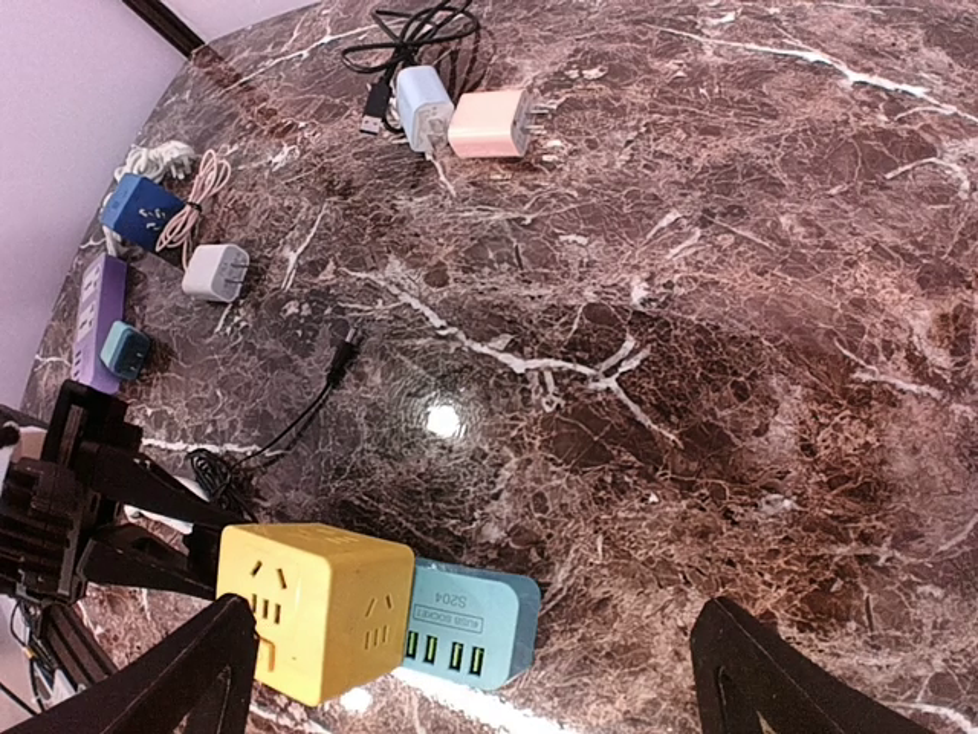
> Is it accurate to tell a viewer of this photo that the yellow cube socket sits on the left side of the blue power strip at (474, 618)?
yes
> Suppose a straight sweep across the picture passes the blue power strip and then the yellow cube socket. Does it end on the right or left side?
left
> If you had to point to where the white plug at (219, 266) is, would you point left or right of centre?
left
